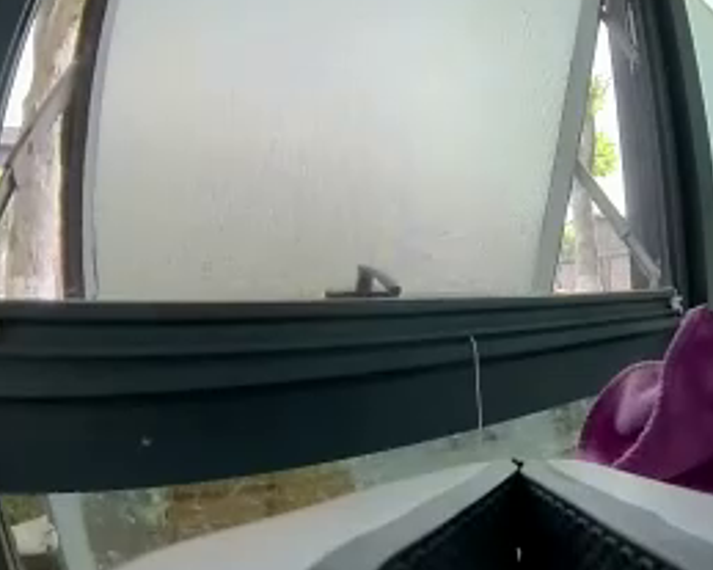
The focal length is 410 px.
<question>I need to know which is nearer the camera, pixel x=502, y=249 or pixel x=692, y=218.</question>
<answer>Pixel x=692, y=218.</answer>
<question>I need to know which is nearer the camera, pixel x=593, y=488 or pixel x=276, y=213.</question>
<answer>Pixel x=593, y=488.</answer>
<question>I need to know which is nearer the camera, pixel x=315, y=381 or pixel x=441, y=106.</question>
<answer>Pixel x=315, y=381.</answer>
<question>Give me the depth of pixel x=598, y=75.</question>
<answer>25.1 inches.</answer>
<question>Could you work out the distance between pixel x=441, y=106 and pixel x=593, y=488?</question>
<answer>23.7 inches.</answer>
